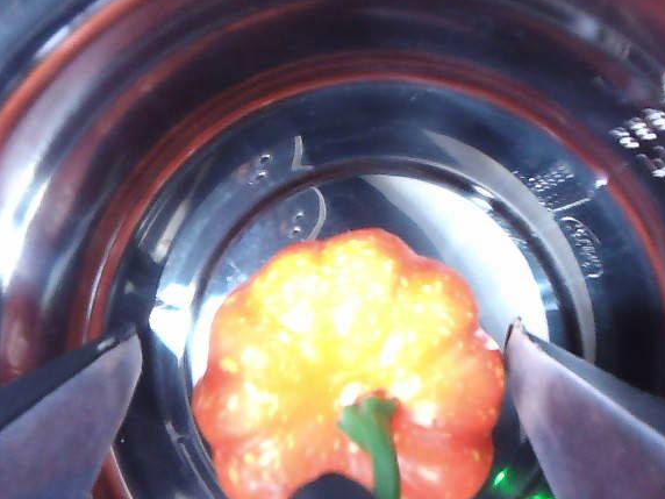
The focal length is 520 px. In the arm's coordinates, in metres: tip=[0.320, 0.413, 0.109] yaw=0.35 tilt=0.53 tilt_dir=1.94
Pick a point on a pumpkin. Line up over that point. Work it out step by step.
Pumpkin: at (350, 366)
Going straight down, the gripper lands at: (323, 338)
Offset right in the picture ~ 0.006 m
Offset up in the picture ~ -0.007 m
Picture right, in the arm's axes = (cos(yaw), sin(yaw)) = (cos(0.35), sin(0.35)) = (0.939, 0.343)
Picture up, in the arm's axes = (-sin(yaw), cos(yaw)) = (-0.343, 0.939)
Move = offset right * picture right + offset up * picture up = 0.006 * (0.939, 0.343) + (-0.007) * (-0.343, 0.939) = (0.008, -0.005) m
New position = tip + move = (0.320, 0.413) + (0.008, -0.005) = (0.328, 0.408) m
Length of the move = sqrt(0.008**2 + (-0.005)**2) = 0.009 m
Lined up before moving (within 0.02 m)? 0.009 < 0.02, so yes
